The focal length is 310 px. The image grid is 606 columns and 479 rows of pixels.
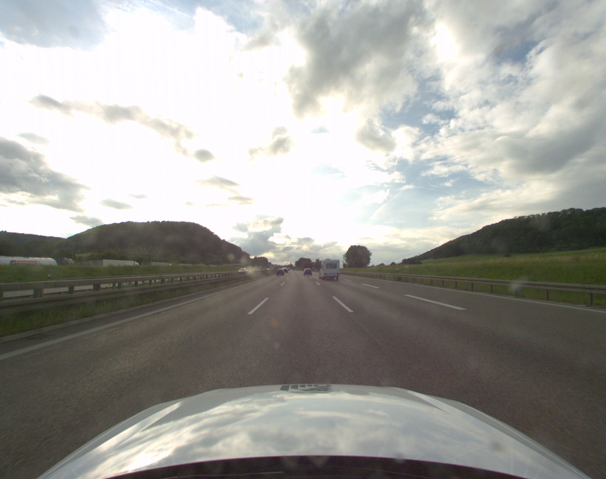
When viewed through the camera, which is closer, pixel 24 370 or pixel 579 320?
pixel 24 370

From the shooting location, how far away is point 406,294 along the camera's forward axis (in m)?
16.4

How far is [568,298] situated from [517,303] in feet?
14.1

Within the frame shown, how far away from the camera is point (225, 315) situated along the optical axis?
1018 centimetres

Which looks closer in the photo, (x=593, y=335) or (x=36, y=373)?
(x=36, y=373)

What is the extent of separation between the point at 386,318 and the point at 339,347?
3.65 meters

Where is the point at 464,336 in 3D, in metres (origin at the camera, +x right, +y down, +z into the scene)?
(3.40, 2.03, 6.50)

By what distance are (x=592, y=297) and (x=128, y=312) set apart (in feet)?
56.2

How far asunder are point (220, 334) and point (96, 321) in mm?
4793

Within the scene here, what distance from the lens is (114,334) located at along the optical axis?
7.49 metres

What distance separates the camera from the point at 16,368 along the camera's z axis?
4847 millimetres

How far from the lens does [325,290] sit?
66.5 feet

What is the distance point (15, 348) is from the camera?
243 inches

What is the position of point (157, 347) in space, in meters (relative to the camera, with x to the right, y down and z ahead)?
(-2.88, 2.11, 6.02)

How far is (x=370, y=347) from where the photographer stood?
5.70m

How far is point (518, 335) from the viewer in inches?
255

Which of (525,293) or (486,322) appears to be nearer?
(486,322)

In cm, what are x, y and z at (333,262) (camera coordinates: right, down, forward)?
(361, 273, 3709)

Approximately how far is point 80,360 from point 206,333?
2.56m

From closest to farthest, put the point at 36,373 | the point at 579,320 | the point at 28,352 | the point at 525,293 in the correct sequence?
the point at 36,373, the point at 28,352, the point at 579,320, the point at 525,293

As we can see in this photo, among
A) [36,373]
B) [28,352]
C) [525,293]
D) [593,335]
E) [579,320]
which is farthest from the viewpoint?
[525,293]

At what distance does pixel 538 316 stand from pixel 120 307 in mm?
13866

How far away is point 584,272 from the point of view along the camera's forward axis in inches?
732
